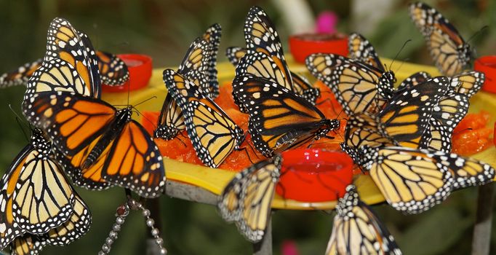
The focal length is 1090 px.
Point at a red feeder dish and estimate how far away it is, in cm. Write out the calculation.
Pixel: (314, 175)
Endpoints: (280, 178), (352, 172)
Size in the image = √((352 - 280)² + (178 - 172)²) = 72 px
Physical size ≈ 4.1 cm
Distance = focal length × physical size / size in the image = 1090 × 4.1 / 72 = 62.1 cm
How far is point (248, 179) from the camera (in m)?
0.608
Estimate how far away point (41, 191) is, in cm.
67.3
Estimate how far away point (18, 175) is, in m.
0.679
